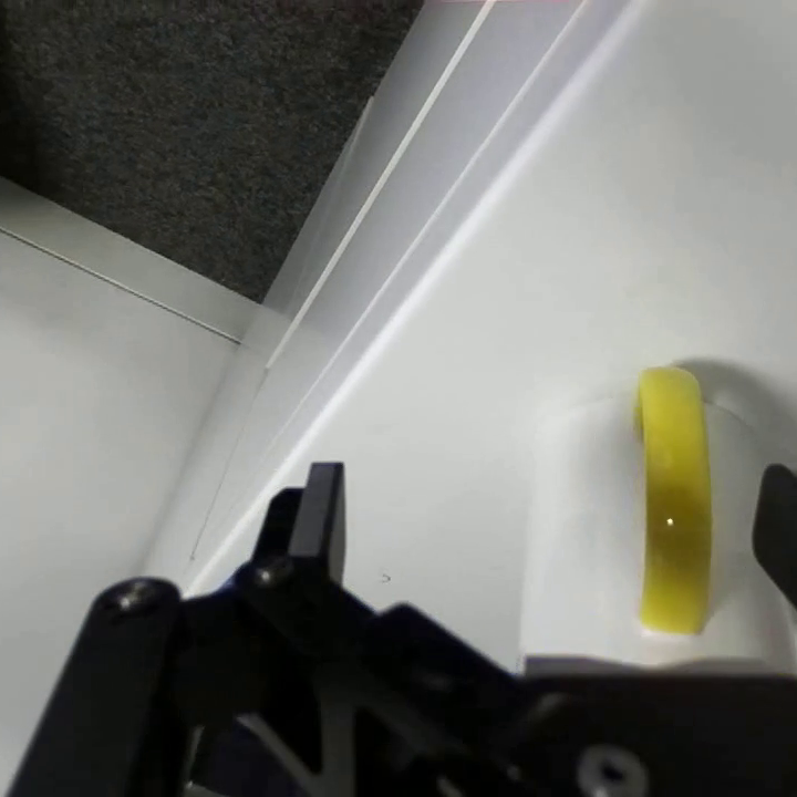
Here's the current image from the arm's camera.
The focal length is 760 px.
Input: How long is the handle? A rough figure will do.
Output: about 0.07m
